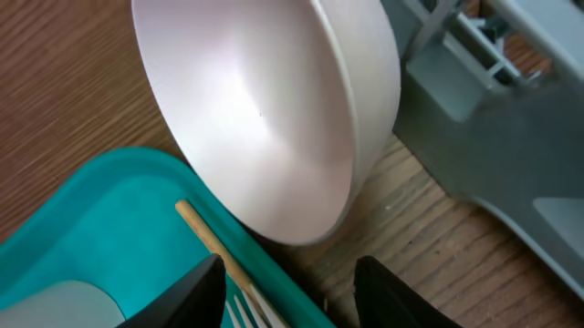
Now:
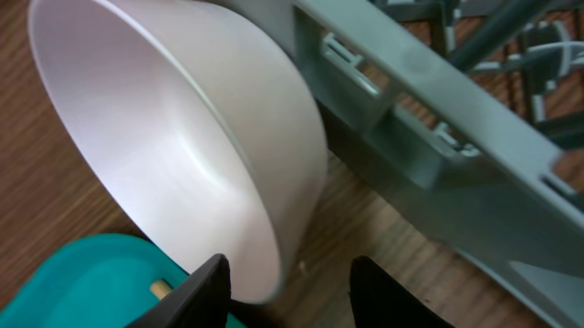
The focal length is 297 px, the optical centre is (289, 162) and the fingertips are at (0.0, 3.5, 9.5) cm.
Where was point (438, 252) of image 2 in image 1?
[455, 208]
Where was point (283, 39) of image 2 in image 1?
out of view
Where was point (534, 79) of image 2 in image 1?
out of view
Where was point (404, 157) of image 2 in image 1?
[445, 89]
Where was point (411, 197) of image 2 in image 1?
[441, 143]
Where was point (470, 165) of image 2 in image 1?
[511, 96]
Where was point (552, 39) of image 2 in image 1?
out of view
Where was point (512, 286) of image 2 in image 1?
[531, 238]
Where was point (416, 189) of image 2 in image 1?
[450, 126]
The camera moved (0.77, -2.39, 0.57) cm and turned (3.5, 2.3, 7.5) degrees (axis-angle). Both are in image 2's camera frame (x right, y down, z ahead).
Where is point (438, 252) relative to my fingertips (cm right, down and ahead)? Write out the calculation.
Match in image 1: (455, 208)
Lens distortion: small
With the camera's turn undone = (455, 208) rotated by (-3.5, -2.3, -7.5) degrees = (447, 204)
Parallax in y = 204 - 252 = -48 px
Pixels from centre = 204 - 162 = 42 px
Depth = (focal length × move down - pixels from centre × move ahead) / parallax = (297 × (-2.39) - 42 × 0.57) / (-48) = (-709.83 - 23.94) / (-48) = -733.77 / (-48) = 15.3 cm
Right of the camera = (x - centre x) × depth / focal length = (438 - 289) × 15.3 / 297 = 7.7 cm
Down from the camera = (y - centre y) × depth / focal length = (252 - 162) × 15.3 / 297 = 4.6 cm
From the fingertips = (right, down, depth) - fingertips = (7.7, 4.6, 15.3) - (0.0, 3.5, 9.5) = (7.7, 1.1, 5.8) cm
Is that point where the fingertips would close? no
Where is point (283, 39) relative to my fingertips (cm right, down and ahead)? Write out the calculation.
Match in image 1: out of view, so can't triangulate
Estimated depth ≈ 9.1 cm
Right of the camera = (x - centre x) × depth / focal length = (283 - 289) × 9.1 / 297 = -0.2 cm
Down from the camera = (y - centre y) × depth / focal length = (39 - 162) × 9.1 / 297 = -3.8 cm
From the fingertips = (right, down, depth) - fingertips = (-0.2, -3.8, 9.1) - (0.0, 3.5, 9.5) = (-0.2, -7.3, -0.4) cm
Is that point where the fingertips would close? no
